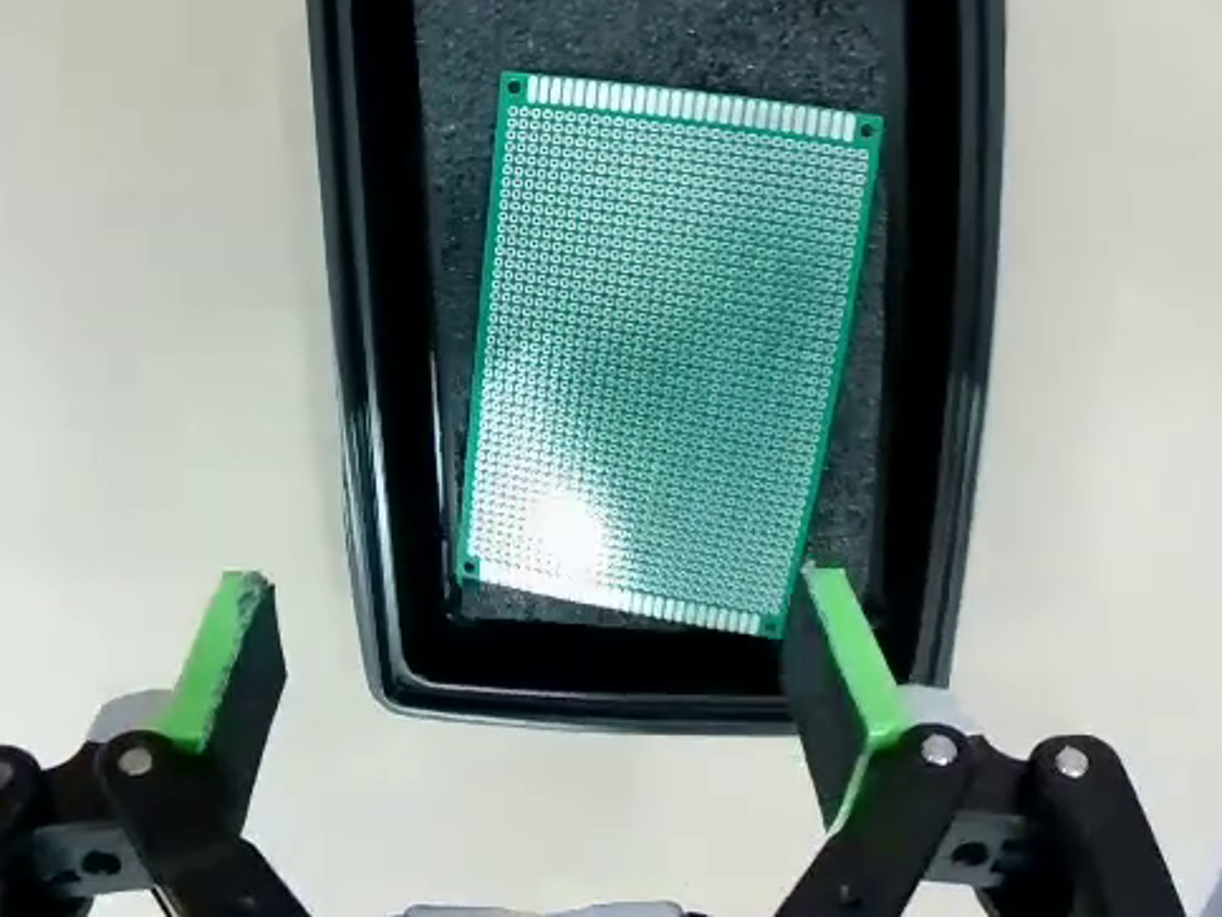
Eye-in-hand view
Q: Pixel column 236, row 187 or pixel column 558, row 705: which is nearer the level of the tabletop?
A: pixel column 236, row 187
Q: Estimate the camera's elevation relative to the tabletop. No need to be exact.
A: 20 centimeters
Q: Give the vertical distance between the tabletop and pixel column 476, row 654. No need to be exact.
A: 2 centimeters
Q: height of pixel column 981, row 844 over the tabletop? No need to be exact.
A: 13 centimeters
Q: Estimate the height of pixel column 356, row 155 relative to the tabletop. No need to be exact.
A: 2 centimeters
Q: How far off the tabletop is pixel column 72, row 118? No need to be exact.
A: 0 centimeters
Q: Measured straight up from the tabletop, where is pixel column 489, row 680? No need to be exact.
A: 2 centimeters
